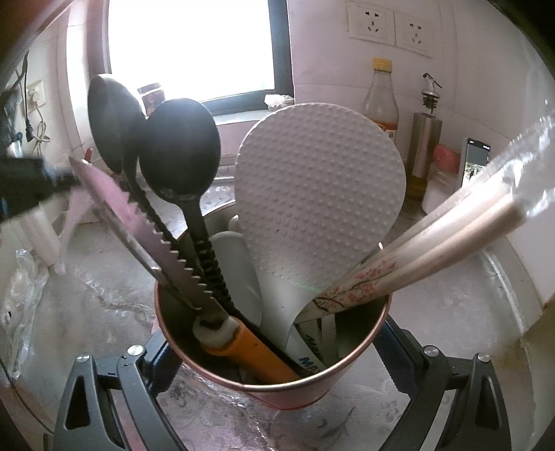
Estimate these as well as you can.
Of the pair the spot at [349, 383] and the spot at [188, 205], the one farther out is the spot at [349, 383].
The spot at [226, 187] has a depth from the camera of 42.1 cm.
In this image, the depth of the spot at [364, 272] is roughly 6.6 cm.
